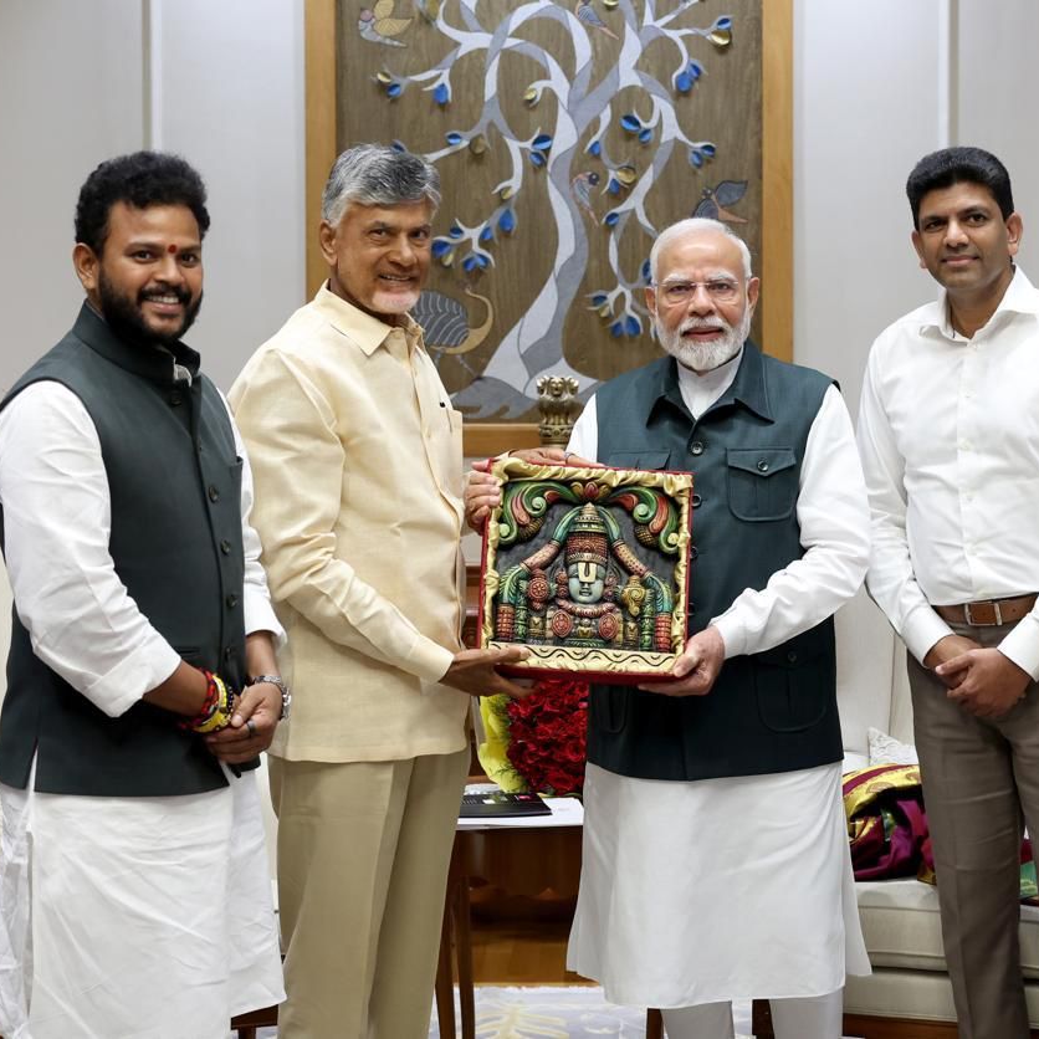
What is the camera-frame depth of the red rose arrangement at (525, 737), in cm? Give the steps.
Opposite edges: (547, 678), (547, 796)
Physical size across the view ≈ 27.9 cm
Size in pixels = 796 − 678 = 118 px
Focal length ≈ 1590 px
Depth = focal length × physical size / size in pixels = 1590 × 27.9 / 118 = 375.9 cm
